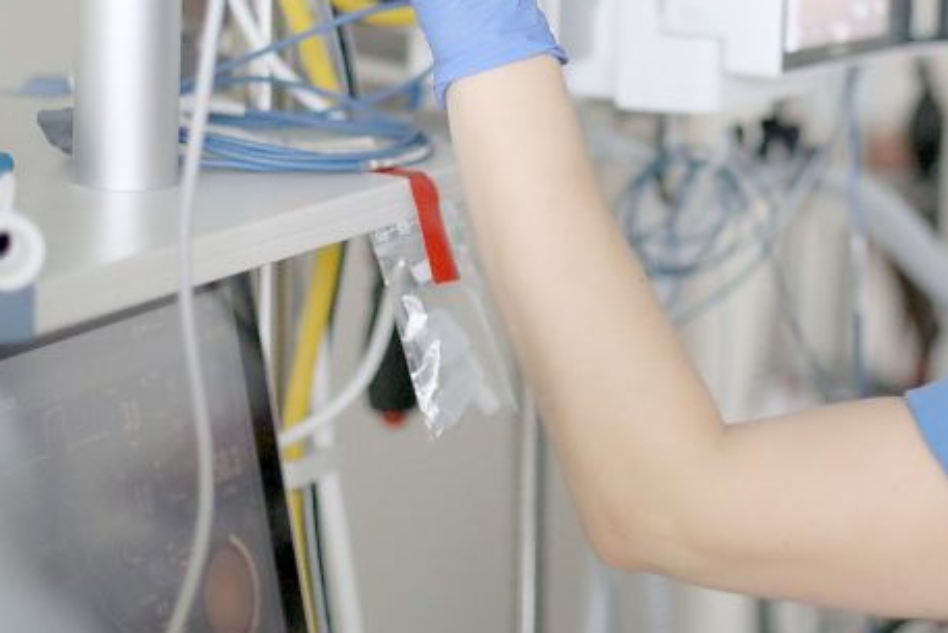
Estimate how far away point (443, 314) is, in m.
1.207
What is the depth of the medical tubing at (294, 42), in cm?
132.5
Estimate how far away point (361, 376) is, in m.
1.424
